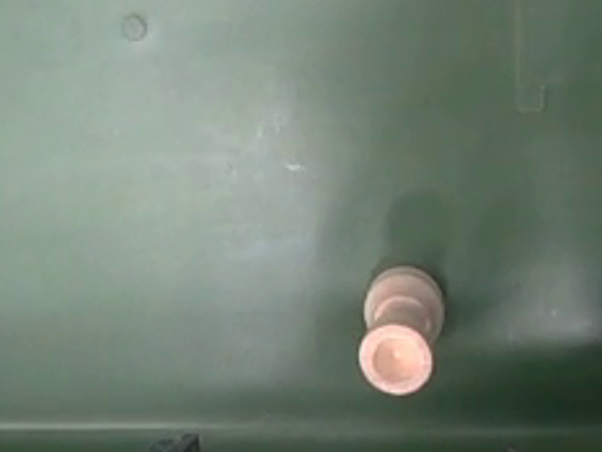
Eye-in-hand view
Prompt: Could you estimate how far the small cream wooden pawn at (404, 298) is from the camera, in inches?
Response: Looks like 7.8in.

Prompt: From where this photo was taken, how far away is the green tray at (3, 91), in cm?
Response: Roughly 20.3cm from the viewpoint.

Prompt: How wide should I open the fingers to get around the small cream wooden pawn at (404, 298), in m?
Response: Maybe 0.014m.

